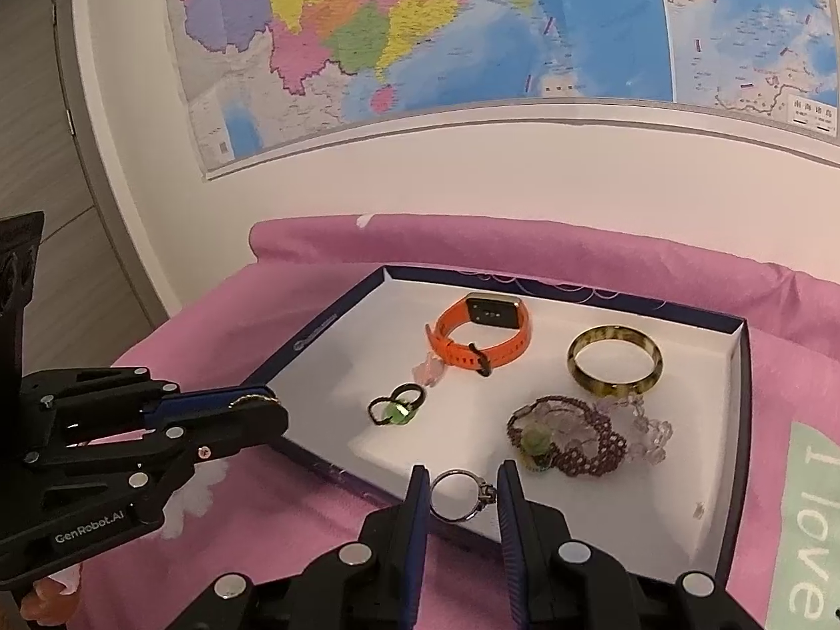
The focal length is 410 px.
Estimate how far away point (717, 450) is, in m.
0.187
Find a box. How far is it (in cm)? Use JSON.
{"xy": [667, 518], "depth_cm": 16.8}
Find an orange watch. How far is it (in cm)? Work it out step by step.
Pixel: (497, 310)
Edges: (443, 360), (524, 305)
Size in the image = √((524 − 443)² + (360 − 305)²) = 98 px
True size ≈ 6.8 cm
Distance = focal length × true size / size in the image = 410 × 6.8 / 98 = 28.4 cm
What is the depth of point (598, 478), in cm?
19.3
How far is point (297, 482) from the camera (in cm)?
22.6
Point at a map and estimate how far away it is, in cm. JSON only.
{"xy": [349, 48], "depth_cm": 31.3}
